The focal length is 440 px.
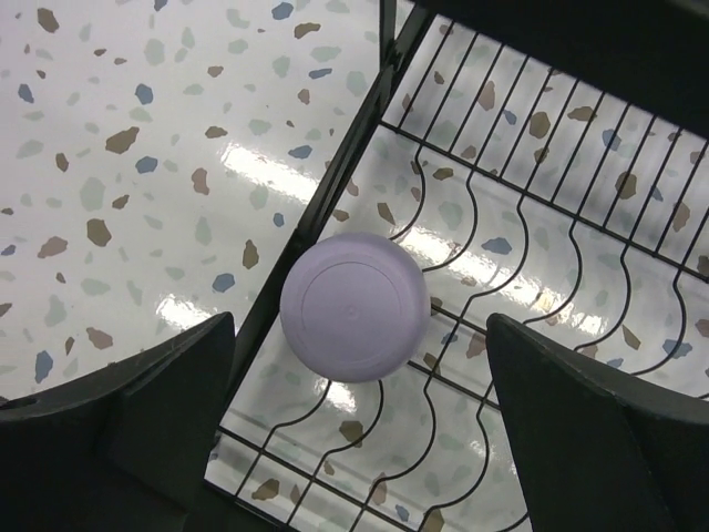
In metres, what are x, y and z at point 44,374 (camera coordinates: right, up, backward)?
(-0.219, -0.070, -0.296)

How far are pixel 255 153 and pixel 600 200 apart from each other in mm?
237

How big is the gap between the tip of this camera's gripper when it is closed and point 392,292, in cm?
2.0

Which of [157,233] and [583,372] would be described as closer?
[583,372]

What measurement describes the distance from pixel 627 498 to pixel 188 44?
0.351 m

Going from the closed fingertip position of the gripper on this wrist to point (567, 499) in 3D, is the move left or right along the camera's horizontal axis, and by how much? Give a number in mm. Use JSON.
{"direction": "right", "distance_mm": 44}

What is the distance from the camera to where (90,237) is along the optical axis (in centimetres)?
30.0

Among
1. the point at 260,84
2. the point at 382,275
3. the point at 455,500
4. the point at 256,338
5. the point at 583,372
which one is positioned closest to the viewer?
the point at 583,372

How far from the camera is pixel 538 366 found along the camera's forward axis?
0.344 feet

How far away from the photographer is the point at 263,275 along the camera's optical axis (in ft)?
0.968

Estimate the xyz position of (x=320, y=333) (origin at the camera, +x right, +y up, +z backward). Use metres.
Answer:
(-0.016, -0.022, -0.162)

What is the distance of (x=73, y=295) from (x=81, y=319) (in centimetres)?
1.8

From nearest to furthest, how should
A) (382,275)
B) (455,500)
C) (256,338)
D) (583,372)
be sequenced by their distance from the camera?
(583,372), (382,275), (256,338), (455,500)

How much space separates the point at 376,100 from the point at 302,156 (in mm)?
89

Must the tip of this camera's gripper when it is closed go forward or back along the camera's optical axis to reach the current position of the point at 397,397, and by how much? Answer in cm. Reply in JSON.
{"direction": "forward", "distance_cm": 13.7}

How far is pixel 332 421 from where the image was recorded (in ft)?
0.942

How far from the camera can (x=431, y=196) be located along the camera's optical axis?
295 mm

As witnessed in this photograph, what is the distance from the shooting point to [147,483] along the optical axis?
90 millimetres

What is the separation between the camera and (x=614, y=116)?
294mm

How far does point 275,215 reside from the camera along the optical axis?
0.297 meters

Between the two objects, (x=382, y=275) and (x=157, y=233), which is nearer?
(x=382, y=275)

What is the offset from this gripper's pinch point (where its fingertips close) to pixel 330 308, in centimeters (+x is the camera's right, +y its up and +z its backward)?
(-1.1, 0.5, -1.3)

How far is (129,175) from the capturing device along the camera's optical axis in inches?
11.90

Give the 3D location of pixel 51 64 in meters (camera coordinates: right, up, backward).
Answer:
(-0.224, 0.149, -0.309)

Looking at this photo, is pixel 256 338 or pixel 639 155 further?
pixel 639 155

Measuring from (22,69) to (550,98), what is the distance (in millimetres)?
374

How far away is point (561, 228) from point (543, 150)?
55 mm
